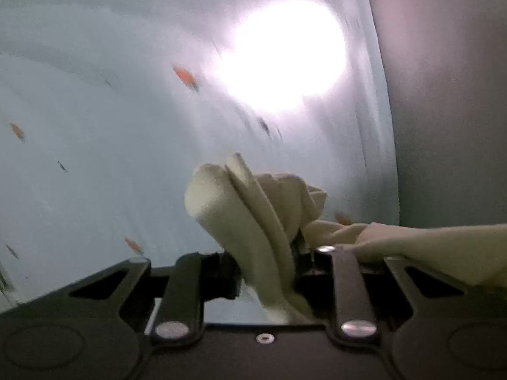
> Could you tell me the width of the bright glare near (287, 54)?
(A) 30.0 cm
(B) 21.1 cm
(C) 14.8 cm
(A)
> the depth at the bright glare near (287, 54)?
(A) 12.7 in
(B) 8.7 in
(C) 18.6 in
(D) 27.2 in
(D)
